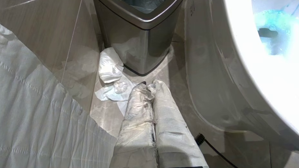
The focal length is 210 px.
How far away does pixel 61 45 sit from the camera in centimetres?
43.0

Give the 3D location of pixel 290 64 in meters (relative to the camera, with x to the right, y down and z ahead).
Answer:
(0.346, -0.047, 0.560)

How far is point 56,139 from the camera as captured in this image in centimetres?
24.5

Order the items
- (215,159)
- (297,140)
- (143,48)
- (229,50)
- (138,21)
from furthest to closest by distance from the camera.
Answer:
(215,159)
(143,48)
(138,21)
(229,50)
(297,140)

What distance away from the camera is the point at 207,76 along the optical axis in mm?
707

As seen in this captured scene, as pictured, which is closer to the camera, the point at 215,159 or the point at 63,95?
the point at 63,95

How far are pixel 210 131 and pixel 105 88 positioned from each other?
1.353ft

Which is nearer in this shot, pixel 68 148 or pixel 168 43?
pixel 68 148

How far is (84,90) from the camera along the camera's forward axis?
24.93 inches

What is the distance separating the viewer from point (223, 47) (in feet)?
1.351

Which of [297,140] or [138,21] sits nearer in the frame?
[297,140]

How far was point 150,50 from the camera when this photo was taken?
663mm

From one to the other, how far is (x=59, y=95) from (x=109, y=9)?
390 mm

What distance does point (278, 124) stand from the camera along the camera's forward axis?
33.4cm

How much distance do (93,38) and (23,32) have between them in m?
0.422

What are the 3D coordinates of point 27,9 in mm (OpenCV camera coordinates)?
(-173, -107, 295)

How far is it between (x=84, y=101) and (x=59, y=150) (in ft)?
1.351

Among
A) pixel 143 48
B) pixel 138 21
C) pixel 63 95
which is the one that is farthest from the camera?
pixel 143 48

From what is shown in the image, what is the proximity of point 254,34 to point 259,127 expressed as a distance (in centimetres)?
17.0

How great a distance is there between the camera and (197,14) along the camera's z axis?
77.5cm

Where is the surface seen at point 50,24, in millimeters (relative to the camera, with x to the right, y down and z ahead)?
(-178, -108, 375)

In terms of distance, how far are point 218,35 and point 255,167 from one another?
1.848ft

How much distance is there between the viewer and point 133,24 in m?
0.554
